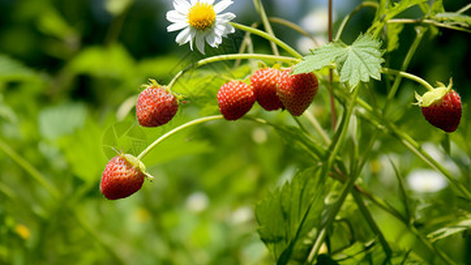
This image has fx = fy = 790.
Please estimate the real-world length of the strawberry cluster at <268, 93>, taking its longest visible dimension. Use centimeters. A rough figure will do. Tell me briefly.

Estimated 3 centimeters.

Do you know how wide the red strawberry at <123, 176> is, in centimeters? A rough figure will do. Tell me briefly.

Around 1 centimeter across.

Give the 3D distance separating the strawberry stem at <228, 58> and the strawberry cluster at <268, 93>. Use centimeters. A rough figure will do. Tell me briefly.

approx 2 centimeters

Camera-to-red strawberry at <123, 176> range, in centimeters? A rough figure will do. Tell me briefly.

Maybe 22 centimeters.

